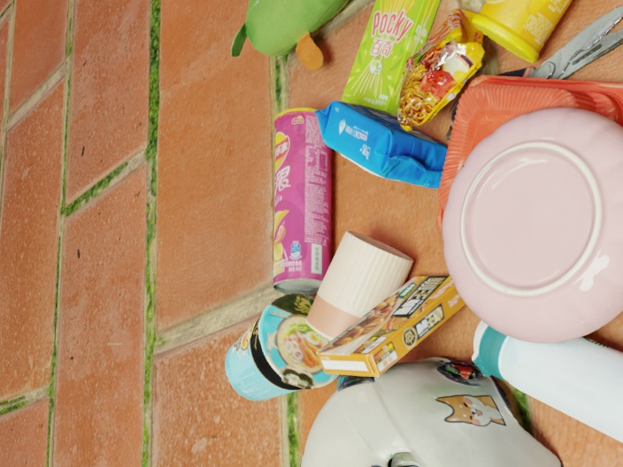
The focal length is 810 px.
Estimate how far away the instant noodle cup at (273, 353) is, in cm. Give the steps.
Opposite edges: (224, 364), (330, 339)
Physical size across the line of sight ≈ 12.4 cm
Size in the image = √((330 - 224)² + (364 - 339)²) = 109 px
Depth = focal length × physical size / size in the image = 810 × 12.4 / 109 = 92.1 cm
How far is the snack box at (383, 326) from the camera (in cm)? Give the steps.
Opposite edges: (330, 373), (451, 277)
Physical size across the line of sight ≈ 14.7 cm
Size in the image = √((451 - 330)² + (373 - 277)²) = 154 px
Depth = focal length × physical size / size in the image = 810 × 14.7 / 154 = 77.3 cm
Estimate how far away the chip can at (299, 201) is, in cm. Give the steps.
Opposite edges: (303, 107), (301, 293)
Physical size across the line of sight ≈ 22.0 cm
Size in the image = √((303 - 301)² + (293 - 107)²) = 186 px
Depth = focal length × physical size / size in the image = 810 × 22.0 / 186 = 95.8 cm
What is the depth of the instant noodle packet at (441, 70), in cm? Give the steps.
Opposite edges: (480, 32), (398, 121)
Physical size across the line of sight ≈ 12.3 cm
Size in the image = √((480 - 398)² + (121 - 32)²) = 121 px
Depth = focal length × physical size / size in the image = 810 × 12.3 / 121 = 82.3 cm
